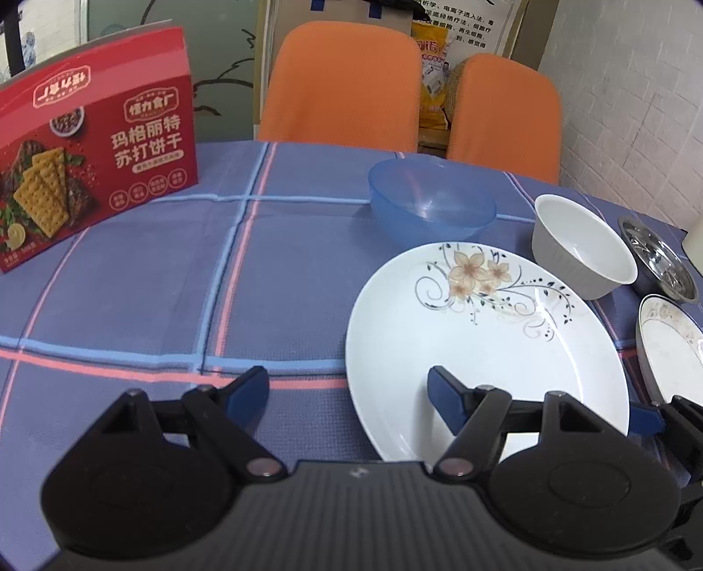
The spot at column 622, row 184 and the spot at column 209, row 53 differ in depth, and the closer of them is the spot at column 622, row 184.
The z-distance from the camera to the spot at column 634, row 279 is twenty centimetres.
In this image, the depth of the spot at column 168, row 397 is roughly fourteen centimetres.
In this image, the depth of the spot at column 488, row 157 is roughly seventy-eight centimetres.
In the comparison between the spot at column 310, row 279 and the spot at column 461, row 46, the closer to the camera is the spot at column 310, row 279.
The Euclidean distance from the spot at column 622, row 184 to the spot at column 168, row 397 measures one hundred six centimetres.
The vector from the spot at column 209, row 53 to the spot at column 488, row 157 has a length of one hundred seven centimetres.
